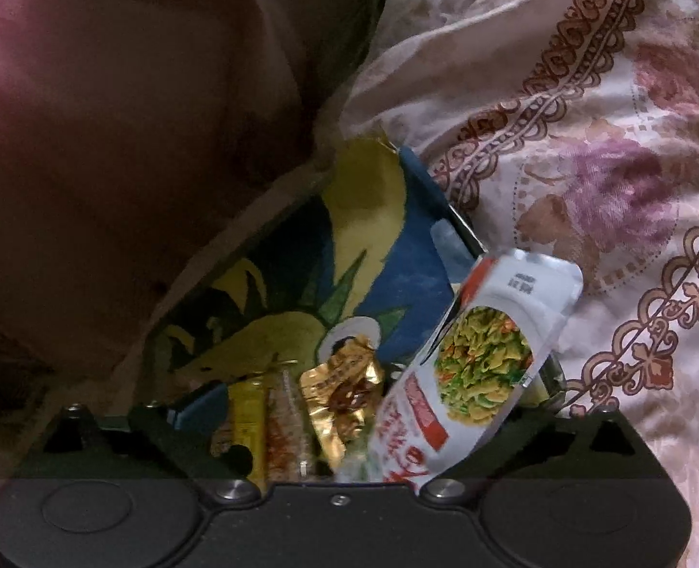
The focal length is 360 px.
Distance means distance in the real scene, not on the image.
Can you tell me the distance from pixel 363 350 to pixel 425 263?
7.6cm

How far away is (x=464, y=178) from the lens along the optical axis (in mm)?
241

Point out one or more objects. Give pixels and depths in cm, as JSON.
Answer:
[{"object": "floral bedsheet", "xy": [578, 169], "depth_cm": 18.4}]

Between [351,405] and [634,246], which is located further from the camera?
[351,405]

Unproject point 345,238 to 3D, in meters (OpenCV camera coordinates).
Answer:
(-0.004, -0.039, 0.314)

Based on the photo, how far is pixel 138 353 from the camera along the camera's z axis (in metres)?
0.385

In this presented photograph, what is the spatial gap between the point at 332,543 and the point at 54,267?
673 mm

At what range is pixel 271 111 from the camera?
0.432 meters

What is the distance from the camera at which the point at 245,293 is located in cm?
35.9

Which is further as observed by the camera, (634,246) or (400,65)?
(400,65)

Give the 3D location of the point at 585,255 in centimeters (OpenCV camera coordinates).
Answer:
(13.9, -1.8, 18.0)

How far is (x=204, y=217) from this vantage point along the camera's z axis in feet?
1.867

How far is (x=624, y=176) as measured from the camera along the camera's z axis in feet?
0.541

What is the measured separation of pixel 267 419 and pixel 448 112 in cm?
28.1

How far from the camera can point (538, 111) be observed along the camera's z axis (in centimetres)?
21.7

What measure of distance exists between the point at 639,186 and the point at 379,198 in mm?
206

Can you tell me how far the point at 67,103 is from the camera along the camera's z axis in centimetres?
33.9

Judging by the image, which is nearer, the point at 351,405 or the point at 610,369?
the point at 610,369
